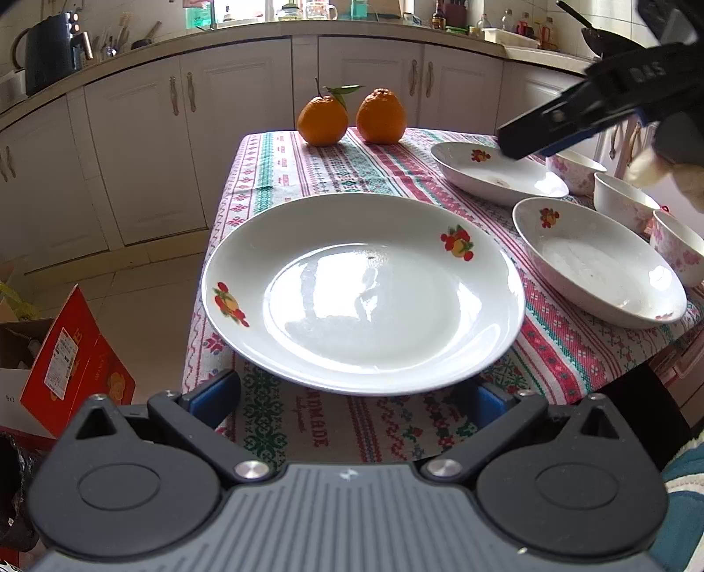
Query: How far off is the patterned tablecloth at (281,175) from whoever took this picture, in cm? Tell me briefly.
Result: From the viewpoint of this photo, the patterned tablecloth at (281,175) is 36.7cm away.
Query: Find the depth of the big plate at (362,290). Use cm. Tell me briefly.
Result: Relative to the camera, the big plate at (362,290) sits at a depth of 20.6cm.
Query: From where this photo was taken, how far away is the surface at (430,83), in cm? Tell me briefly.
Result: Along the camera's viewing axis, the surface at (430,83) is 100.9cm out.
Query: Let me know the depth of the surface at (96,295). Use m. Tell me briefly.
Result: The z-distance from the camera to the surface at (96,295) is 1.051m.
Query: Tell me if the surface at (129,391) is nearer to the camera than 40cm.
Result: no
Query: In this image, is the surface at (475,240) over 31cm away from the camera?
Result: no
